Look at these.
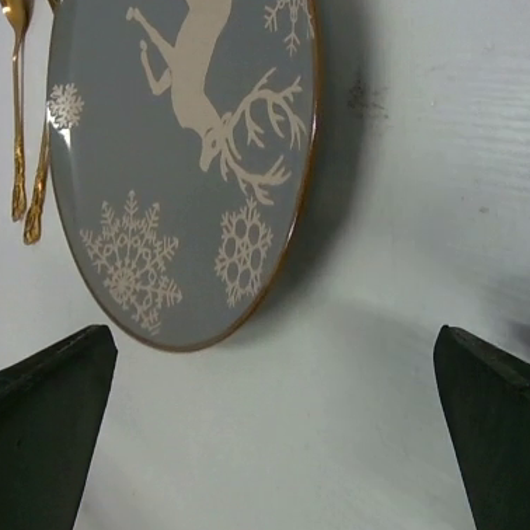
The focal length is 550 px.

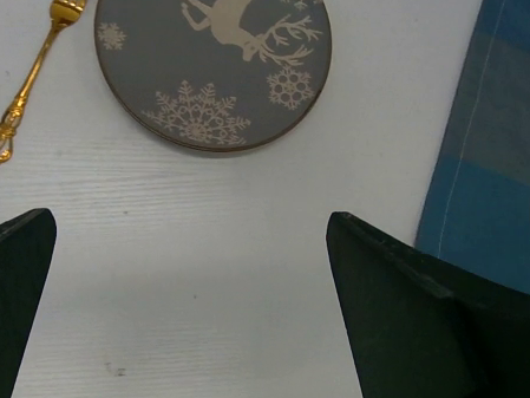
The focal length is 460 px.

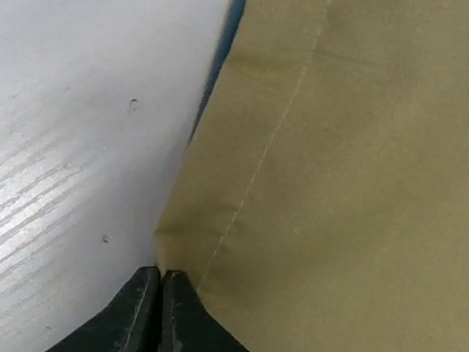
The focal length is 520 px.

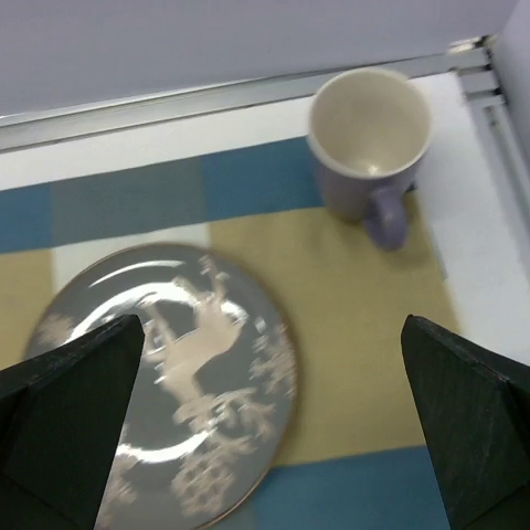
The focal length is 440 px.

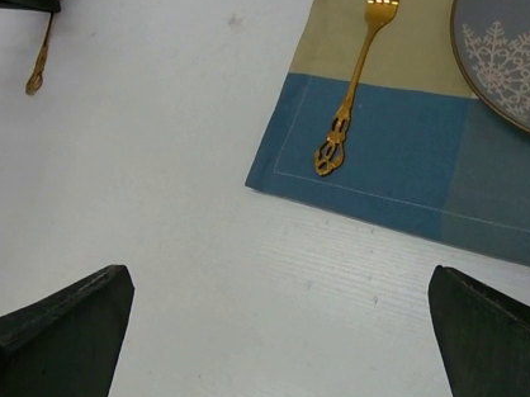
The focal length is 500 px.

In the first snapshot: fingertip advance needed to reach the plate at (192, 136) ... 123 mm.
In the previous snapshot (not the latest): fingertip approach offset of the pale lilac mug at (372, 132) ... 184 mm.
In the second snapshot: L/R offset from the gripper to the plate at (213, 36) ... Right by 9 mm.
